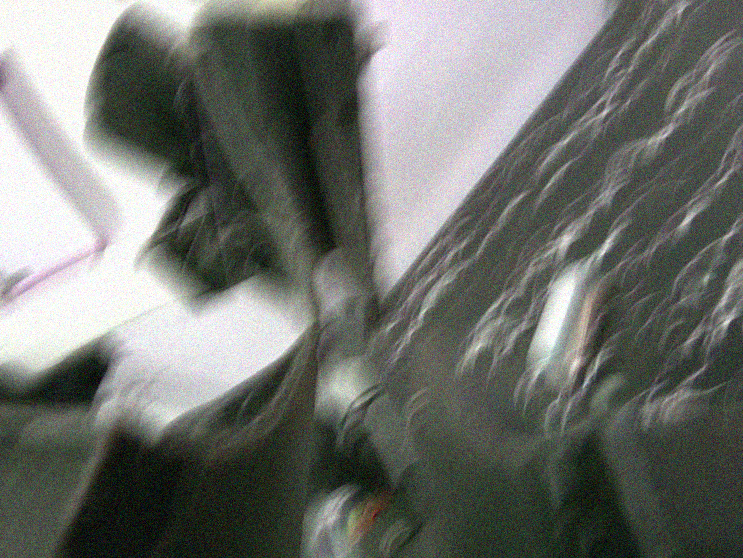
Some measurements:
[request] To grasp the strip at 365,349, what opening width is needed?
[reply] 1.3 centimeters
